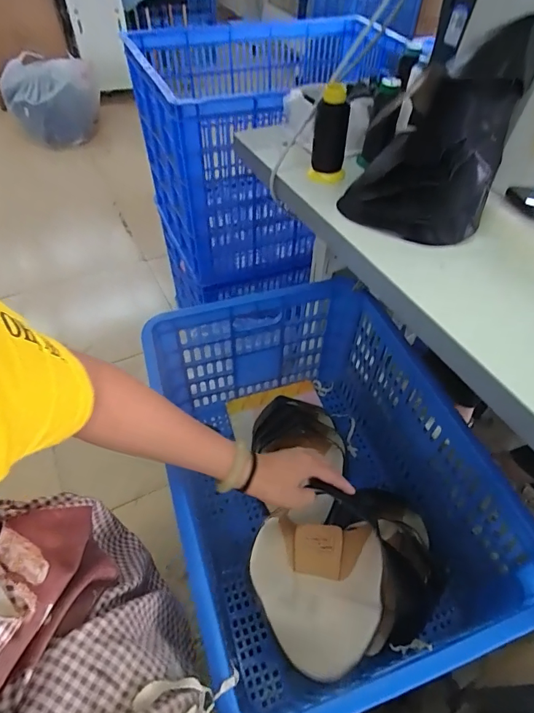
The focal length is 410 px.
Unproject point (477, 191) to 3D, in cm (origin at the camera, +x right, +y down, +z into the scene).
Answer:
(26.6, -20.7, 52.6)

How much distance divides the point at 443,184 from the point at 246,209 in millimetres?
599

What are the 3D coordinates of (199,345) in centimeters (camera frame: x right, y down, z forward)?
(-12.6, -1.9, 78.3)

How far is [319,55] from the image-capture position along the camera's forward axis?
1.239m

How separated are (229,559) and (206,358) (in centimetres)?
37.5

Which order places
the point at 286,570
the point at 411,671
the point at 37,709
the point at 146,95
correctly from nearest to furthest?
1. the point at 37,709
2. the point at 411,671
3. the point at 286,570
4. the point at 146,95

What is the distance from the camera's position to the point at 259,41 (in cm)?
115.3

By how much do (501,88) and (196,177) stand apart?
0.586 meters

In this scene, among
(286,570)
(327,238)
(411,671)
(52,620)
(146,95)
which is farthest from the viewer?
(146,95)

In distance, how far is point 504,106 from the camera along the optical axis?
1.565 ft

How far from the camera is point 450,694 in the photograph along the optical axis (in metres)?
0.782

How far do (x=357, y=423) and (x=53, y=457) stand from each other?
81.5 cm

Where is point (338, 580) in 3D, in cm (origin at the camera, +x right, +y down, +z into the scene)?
(8.8, 27.4, 48.6)

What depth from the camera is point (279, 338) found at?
83.5 cm

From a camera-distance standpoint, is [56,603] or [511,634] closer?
[56,603]

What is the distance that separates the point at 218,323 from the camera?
756mm

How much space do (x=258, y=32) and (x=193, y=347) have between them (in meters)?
0.887

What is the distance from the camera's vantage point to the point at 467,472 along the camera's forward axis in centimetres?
58.6

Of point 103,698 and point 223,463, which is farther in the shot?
point 223,463

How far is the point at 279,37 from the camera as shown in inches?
46.09

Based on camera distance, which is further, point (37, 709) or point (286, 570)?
point (286, 570)

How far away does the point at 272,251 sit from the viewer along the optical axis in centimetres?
112.4

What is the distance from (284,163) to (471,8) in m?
0.323
